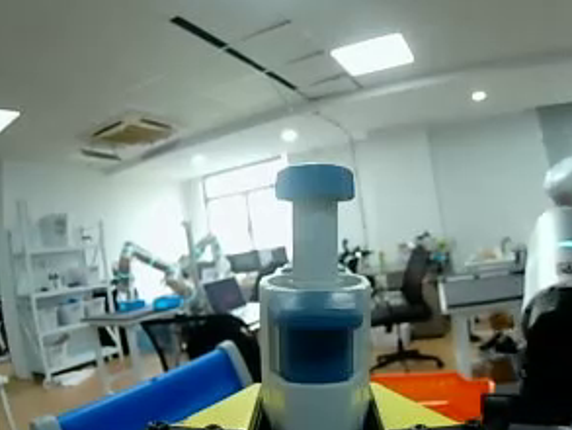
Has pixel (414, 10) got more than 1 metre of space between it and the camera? yes
